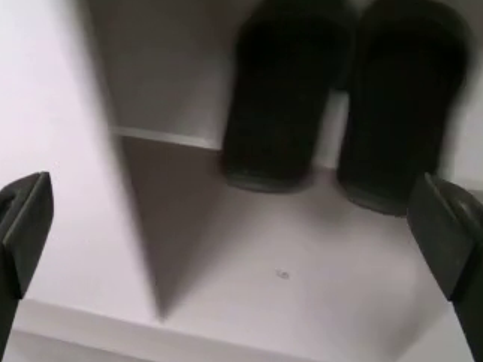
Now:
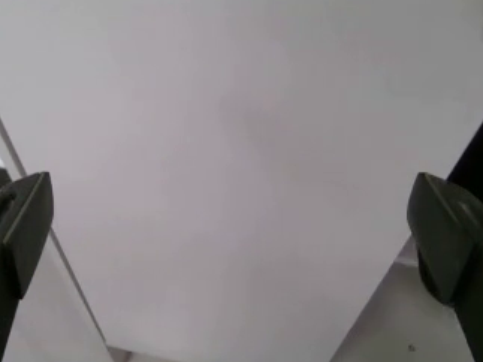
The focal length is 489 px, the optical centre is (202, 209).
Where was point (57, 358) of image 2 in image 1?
out of view
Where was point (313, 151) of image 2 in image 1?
out of view
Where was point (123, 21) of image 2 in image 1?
out of view
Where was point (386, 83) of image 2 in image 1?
out of view
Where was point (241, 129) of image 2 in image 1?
out of view
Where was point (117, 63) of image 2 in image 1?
out of view
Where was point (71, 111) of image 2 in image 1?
out of view
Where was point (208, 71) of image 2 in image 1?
out of view
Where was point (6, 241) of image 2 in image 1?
on the gripper
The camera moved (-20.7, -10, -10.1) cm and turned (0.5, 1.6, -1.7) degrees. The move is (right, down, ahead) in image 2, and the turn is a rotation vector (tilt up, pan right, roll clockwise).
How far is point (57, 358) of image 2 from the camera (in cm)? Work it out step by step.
Same point in image 1: out of view, so can't triangulate
Depth by eye ≈ 82.8 cm
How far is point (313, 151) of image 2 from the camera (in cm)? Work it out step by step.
Same point in image 1: out of view, so can't triangulate
Depth by eye ≈ 30.2 cm
